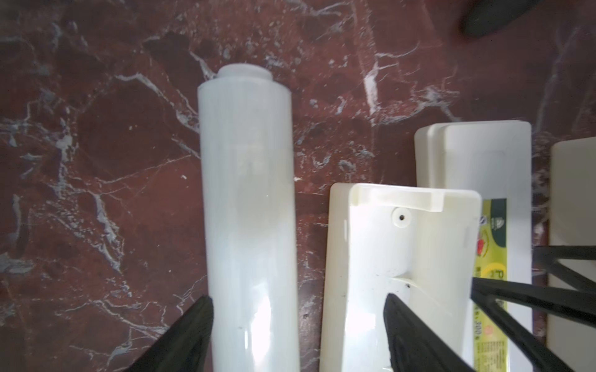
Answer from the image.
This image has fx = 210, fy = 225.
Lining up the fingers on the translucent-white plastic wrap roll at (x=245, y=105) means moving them 3.2 centimetres left and 7.1 centimetres up.
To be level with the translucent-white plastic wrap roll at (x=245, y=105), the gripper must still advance 7.3 centimetres.
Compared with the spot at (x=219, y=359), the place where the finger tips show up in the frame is higher.
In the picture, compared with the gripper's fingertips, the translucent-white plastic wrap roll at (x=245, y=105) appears higher.
